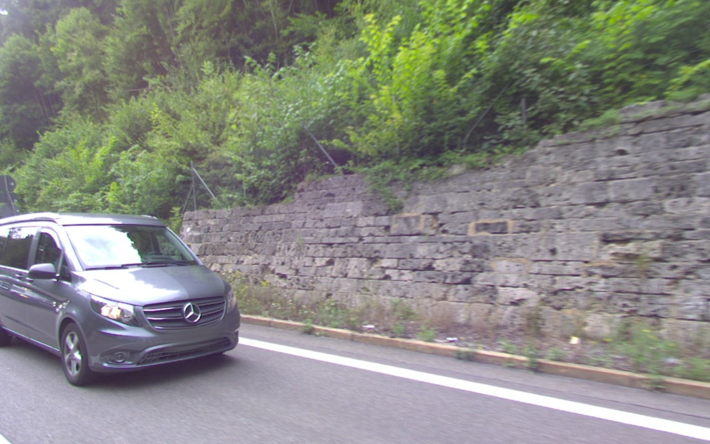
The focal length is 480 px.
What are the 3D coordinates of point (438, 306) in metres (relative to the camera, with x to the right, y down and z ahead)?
(1.28, 1.26, 7.42)

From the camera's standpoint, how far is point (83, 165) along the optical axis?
1968 cm

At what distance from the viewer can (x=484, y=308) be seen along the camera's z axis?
6.73m

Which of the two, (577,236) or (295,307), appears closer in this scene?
(577,236)

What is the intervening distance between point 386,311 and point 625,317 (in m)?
3.41

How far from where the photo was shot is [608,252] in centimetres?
620

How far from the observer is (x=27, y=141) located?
5357 cm

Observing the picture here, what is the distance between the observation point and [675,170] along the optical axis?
6001 mm

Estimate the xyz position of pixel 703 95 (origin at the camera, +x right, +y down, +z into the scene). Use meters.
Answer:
(4.39, -1.55, 6.31)

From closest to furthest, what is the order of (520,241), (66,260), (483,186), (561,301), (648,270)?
1. (648,270)
2. (561,301)
3. (520,241)
4. (483,186)
5. (66,260)

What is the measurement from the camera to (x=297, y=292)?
937cm

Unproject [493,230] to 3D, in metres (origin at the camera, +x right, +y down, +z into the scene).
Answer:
(2.06, 0.13, 7.30)

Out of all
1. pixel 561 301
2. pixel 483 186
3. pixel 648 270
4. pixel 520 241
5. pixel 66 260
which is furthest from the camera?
pixel 66 260

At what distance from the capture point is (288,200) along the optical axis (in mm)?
11867

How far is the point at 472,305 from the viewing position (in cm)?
708

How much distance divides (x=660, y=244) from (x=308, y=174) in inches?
257

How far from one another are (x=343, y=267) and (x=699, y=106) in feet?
18.5

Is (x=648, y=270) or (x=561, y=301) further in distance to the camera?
(x=561, y=301)

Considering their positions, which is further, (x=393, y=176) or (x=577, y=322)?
(x=393, y=176)

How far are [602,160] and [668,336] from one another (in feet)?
7.82

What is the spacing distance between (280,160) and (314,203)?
1.88 metres

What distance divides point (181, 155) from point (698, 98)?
12.2m

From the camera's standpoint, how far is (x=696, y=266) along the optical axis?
5588 mm
